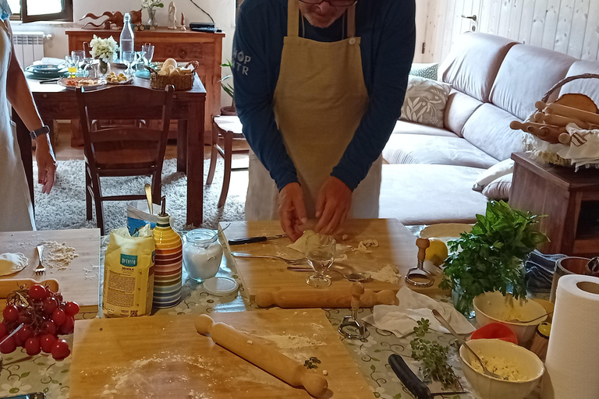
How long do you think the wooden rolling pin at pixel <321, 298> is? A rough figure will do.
1 ft
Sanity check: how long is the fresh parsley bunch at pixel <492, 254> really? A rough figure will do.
1 ft
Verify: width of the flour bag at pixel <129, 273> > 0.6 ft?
no
